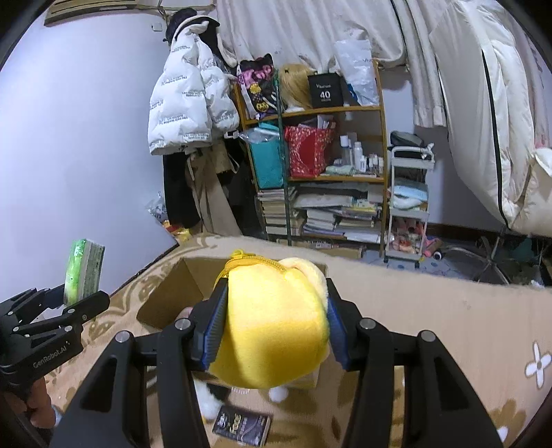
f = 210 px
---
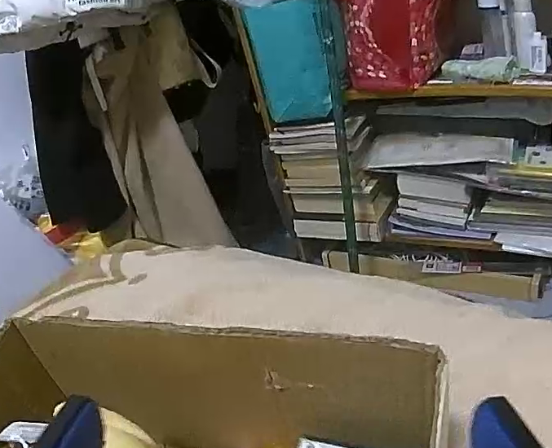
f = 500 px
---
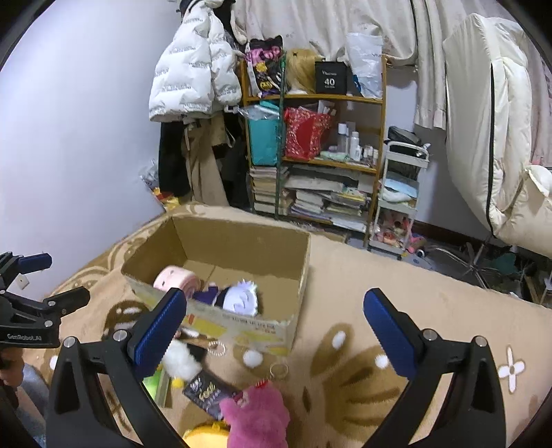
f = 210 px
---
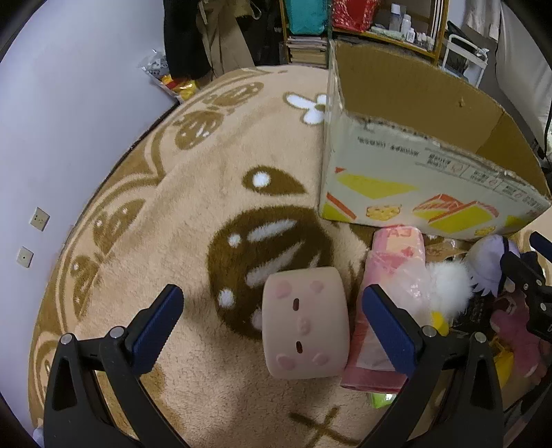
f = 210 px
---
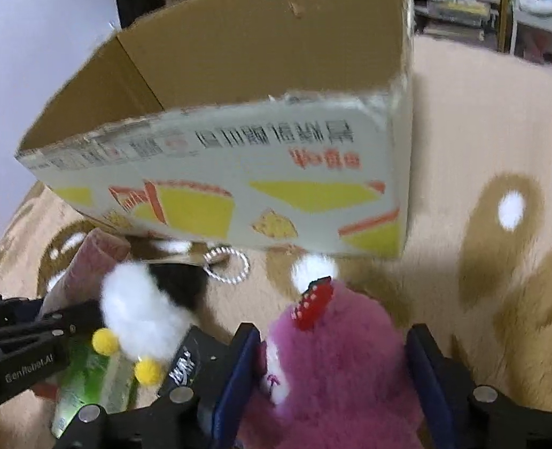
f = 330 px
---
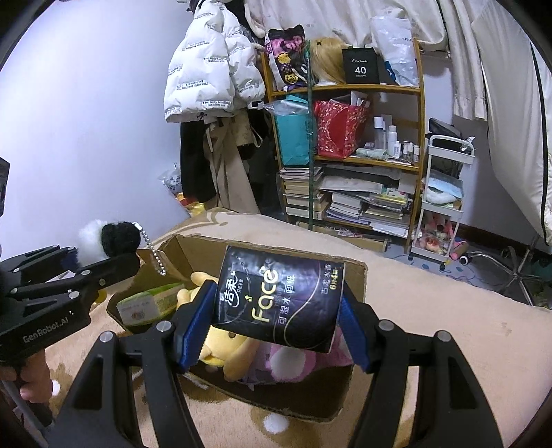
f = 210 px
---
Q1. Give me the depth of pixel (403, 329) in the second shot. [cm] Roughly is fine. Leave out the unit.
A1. 36

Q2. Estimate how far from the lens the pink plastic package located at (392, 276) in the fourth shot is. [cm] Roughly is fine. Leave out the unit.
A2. 13

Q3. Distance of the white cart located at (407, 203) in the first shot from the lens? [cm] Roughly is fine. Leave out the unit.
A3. 79

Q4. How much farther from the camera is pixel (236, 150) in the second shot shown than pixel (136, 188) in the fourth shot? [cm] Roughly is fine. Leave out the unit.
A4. 94

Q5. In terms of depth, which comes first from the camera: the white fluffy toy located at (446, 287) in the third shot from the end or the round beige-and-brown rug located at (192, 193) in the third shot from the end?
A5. white fluffy toy

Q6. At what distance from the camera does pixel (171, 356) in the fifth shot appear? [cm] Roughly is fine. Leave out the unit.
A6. 16

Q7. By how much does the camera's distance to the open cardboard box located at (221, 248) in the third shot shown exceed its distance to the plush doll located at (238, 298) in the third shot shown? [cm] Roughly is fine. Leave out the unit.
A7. 8

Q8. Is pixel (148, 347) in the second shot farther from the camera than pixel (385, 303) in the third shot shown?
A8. yep

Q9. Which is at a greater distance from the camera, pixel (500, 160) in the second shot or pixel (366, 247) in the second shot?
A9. pixel (366, 247) in the second shot

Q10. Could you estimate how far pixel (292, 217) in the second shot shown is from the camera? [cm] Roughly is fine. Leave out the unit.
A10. 114

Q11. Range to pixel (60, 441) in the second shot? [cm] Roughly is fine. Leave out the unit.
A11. 8

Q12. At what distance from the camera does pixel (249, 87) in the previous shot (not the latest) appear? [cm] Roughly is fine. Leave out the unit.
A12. 26

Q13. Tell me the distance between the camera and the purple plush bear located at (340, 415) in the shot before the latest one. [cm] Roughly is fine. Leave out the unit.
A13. 8

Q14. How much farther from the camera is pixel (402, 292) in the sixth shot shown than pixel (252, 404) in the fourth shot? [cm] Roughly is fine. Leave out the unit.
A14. 14

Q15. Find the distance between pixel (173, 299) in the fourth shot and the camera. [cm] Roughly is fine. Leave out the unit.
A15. 9

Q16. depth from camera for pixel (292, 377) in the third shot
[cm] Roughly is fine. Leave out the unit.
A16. 23

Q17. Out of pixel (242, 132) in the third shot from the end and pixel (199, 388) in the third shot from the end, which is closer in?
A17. pixel (199, 388) in the third shot from the end

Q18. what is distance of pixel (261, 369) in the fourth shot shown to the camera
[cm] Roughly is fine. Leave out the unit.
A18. 14

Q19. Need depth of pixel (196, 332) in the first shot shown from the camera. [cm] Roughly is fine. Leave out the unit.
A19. 7

